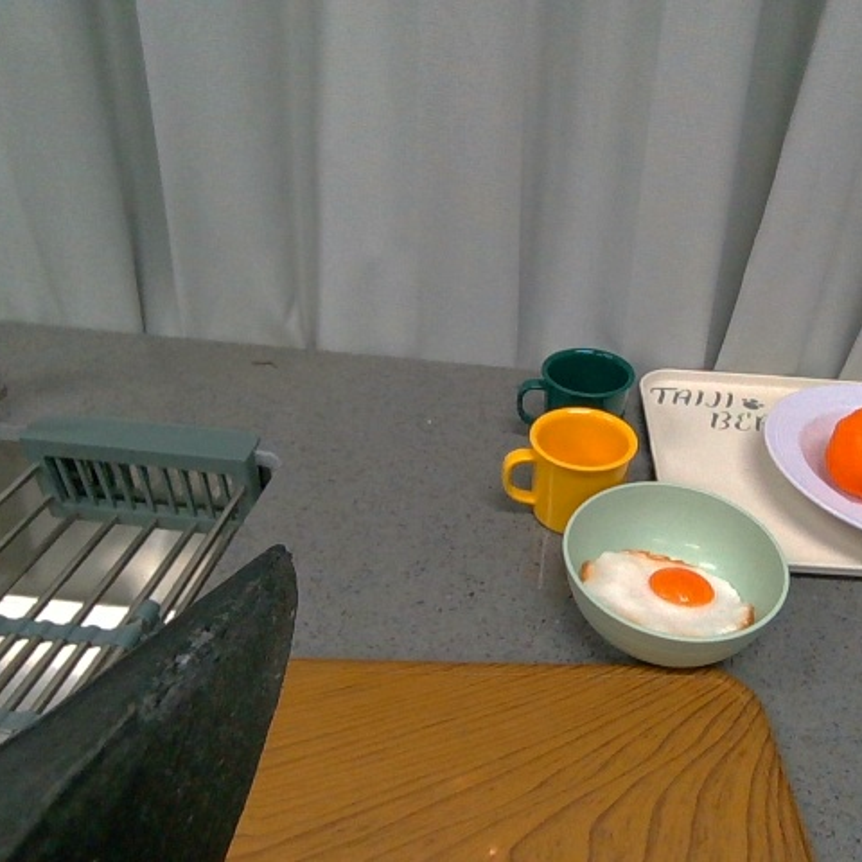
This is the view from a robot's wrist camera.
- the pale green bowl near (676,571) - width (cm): 13.6
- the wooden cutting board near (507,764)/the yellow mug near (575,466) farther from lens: yellow mug
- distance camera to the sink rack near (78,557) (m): 0.540
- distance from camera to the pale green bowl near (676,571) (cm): 46.4
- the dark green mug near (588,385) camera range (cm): 61.8
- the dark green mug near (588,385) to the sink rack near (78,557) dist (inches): 16.7
